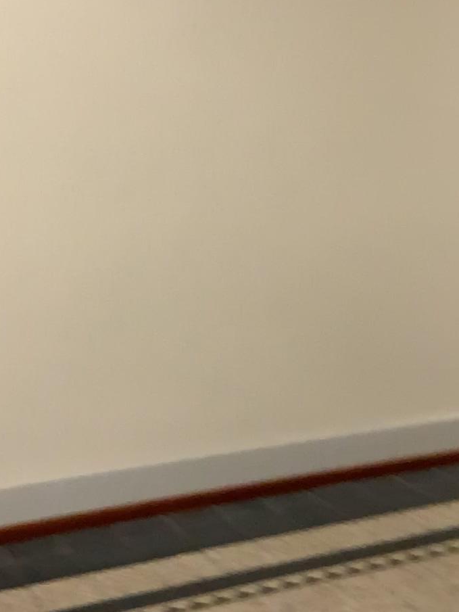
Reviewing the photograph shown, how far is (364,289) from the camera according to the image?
443 cm

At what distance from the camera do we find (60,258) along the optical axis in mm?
3848

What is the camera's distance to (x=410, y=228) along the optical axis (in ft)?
14.7

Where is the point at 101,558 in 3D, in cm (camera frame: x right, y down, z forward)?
(-43, 84, 369)

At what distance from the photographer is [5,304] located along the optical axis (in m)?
3.78

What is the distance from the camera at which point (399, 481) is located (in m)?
4.40

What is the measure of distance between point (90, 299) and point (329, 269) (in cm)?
100

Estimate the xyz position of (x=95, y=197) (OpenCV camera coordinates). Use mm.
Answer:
(-478, -386, 3868)

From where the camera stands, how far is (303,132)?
420 centimetres

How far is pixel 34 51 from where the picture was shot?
12.1 ft

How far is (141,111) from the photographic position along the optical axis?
12.8 ft

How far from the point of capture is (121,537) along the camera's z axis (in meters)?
3.86

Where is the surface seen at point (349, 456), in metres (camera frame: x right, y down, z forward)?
(0.49, 0.61, 4.47)
